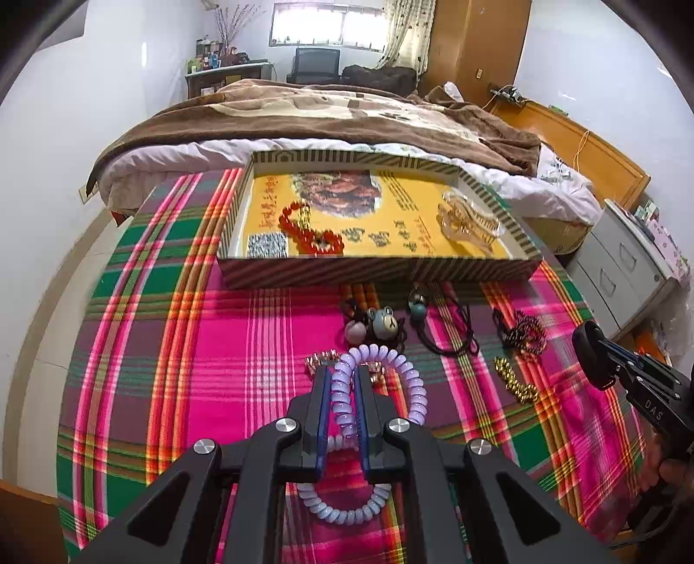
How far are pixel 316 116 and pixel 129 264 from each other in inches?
32.34

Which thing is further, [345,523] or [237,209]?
[237,209]

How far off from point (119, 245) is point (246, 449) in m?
0.298

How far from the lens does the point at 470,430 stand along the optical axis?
6.05 inches

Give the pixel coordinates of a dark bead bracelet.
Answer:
[526,332]

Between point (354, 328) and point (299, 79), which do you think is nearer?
point (354, 328)

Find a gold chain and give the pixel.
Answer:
[513, 380]

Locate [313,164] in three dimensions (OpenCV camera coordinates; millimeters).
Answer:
(-44, -199, 344)

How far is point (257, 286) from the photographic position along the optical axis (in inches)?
8.09

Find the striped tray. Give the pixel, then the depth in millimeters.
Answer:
(377, 270), 211 millimeters

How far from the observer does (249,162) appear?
0.962 feet

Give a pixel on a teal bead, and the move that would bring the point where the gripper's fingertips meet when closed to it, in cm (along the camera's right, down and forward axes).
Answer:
(418, 311), offset (5.8, -2.9, 7.0)

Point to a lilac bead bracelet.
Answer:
[412, 390]

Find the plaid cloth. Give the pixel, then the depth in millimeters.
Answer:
[195,347], 169 millimeters

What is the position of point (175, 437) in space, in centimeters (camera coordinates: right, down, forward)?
(-10.6, 8.4, 12.7)

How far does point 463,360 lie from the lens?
18.9 centimetres

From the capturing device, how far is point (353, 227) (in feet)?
0.874

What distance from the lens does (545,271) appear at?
0.929 ft

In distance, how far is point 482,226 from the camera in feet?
0.805

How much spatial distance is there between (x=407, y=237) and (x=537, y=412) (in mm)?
212

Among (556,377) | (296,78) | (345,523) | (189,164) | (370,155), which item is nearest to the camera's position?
(345,523)

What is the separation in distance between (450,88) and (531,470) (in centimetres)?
228.1

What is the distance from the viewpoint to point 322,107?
0.848 m
